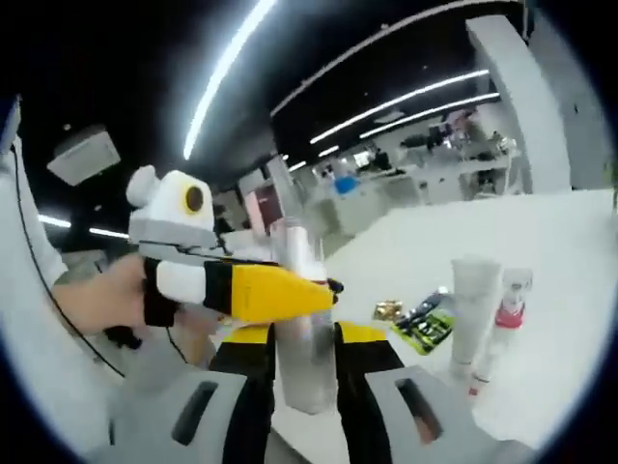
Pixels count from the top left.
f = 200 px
Operator: How far away from the viewer does the surface at (366, 80) sit, in millimeters? A rough figure will do.
Robot: 2954 millimeters.
Operator: Find the distance between the surface at (404, 356) and the surface at (366, 80). [millimeters] A rough figure will do.
Robot: 4217 millimeters.
Operator: Need to know the nearer one: the surface at (130, 197) or the surface at (350, 363).
Robot: The surface at (350, 363).
Operator: Which has the larger distance to the camera, the surface at (328, 172) or the surface at (401, 103)?
Robot: The surface at (328, 172).
Operator: Please report the distance between the lens and the surface at (404, 356). [millimeters] A rough figure will do.
Robot: 277 millimeters.
Operator: So how far away from us is the surface at (292, 364) in this picture, in millimeters? A rough figure will do.
Robot: 94 millimeters.
Operator: Between the surface at (350, 363) and the surface at (401, 103), what's the distance, in millimeters? A rough figure will do.
Robot: 5020 millimeters.
